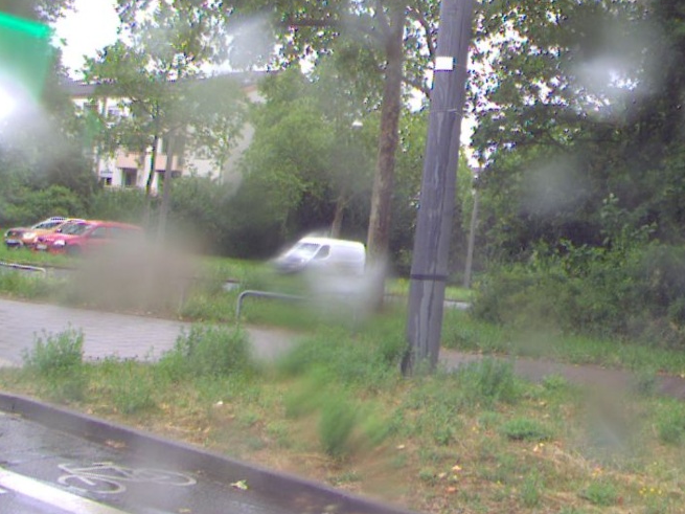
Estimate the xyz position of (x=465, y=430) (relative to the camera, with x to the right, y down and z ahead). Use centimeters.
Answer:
(97, 129, 788)

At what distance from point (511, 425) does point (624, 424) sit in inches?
39.6

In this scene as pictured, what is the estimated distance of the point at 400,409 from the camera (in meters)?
8.21

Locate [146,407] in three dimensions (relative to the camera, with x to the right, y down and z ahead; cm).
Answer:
(-153, 116, 846)

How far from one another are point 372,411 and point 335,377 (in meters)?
1.79

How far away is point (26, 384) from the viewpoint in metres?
9.40

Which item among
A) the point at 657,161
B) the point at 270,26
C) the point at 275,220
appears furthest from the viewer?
the point at 275,220

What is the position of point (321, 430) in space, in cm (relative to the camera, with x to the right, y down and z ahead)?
(-13, 118, 733)

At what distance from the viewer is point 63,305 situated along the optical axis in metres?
17.5

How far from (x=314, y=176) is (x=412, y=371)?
57.5 meters

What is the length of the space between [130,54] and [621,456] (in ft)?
153

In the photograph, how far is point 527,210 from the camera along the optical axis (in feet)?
97.5

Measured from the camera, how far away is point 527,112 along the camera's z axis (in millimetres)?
31138

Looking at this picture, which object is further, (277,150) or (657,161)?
(277,150)

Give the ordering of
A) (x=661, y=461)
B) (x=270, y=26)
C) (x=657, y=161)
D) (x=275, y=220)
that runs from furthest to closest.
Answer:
(x=275, y=220)
(x=657, y=161)
(x=270, y=26)
(x=661, y=461)

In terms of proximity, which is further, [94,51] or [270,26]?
[94,51]

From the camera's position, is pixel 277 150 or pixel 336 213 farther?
pixel 336 213

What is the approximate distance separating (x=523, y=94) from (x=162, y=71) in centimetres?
2657

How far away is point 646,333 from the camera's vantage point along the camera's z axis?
56.0ft

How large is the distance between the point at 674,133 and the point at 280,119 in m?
49.7

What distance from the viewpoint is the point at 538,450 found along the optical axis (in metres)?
7.38

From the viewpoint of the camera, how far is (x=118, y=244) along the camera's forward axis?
40183mm

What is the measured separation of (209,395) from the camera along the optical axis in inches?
342
